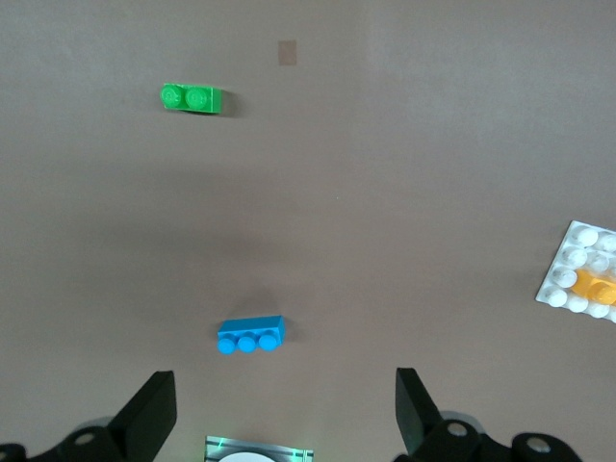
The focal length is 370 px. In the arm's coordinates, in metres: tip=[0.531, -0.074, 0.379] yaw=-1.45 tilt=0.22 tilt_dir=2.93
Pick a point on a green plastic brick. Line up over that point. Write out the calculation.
Green plastic brick: at (180, 96)
Spot straight below the gripper: (323, 198)
Error right in the picture ≈ -0.174 m
Error up in the picture ≈ 0.139 m
Picture right, in the arm's axes = (cos(yaw), sin(yaw)) = (cos(-1.45), sin(-1.45)) = (0.121, -0.993)
Picture up, in the arm's axes = (-sin(yaw), cos(yaw)) = (0.993, 0.121)
Move = error right × picture right + error up × picture up = -0.174 × (0.121, -0.993) + 0.139 × (0.993, 0.121) = (0.117, 0.190) m
New position = tip + move = (0.531, -0.074) + (0.117, 0.190) = (0.648, 0.116) m
Distance to move = √(0.117² + 0.190²) = 0.223 m
Already lined up (within 0.02 m)? 0.223 ≥ 0.02, so no
